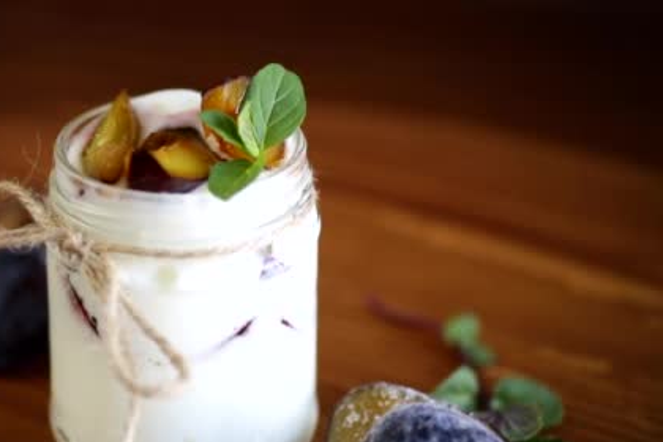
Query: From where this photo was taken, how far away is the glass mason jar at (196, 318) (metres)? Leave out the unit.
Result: 0.439
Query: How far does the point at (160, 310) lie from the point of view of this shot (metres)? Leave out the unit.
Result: 0.438
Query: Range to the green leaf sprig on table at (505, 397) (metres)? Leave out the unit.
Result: 0.507
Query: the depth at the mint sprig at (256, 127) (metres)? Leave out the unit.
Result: 0.435
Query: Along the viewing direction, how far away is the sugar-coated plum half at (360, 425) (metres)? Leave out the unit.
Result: 0.454
